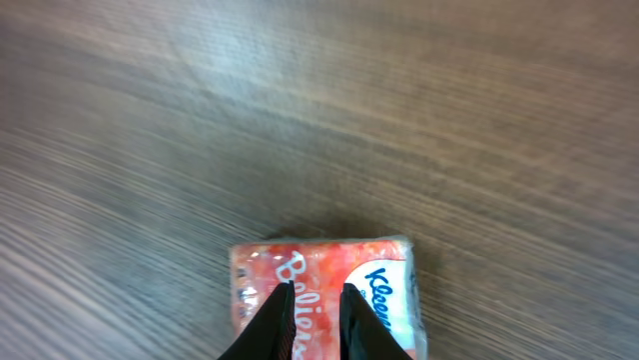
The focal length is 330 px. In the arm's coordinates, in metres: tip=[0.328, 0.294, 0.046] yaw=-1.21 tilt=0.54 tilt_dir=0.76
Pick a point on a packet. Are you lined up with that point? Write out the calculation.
Packet: at (369, 263)
Where the gripper would land: (331, 278)
Offset right in the picture ≈ 0.013 m
Offset up in the picture ≈ 0.006 m
Picture right, in the arm's axes = (cos(yaw), sin(yaw)) = (cos(-1.21), sin(-1.21)) = (0.353, -0.936)
Picture up, in the arm's axes = (-sin(yaw), cos(yaw)) = (0.936, 0.353)
Move = offset right × picture right + offset up × picture up = 0.013 × (0.353, -0.936) + 0.006 × (0.936, 0.353) = (0.010, -0.010) m
Target = tip + move = (0.328, 0.294) + (0.010, -0.010) = (0.338, 0.284) m
Distance to move = √(0.010² + (-0.010)²) = 0.014 m
Lined up (within 0.02 m)? 0.014 < 0.02, so yes
